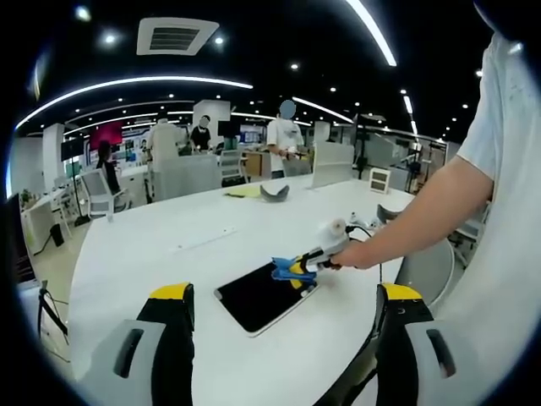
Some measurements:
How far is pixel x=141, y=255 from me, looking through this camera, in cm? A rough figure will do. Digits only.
47
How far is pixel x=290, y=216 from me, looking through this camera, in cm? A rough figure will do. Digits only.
86
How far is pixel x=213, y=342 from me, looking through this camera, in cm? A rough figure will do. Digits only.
26
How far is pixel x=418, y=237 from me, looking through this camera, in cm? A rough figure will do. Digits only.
22
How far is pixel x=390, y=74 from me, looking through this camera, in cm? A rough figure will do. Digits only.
254
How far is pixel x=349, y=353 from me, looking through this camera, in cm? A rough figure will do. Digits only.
25
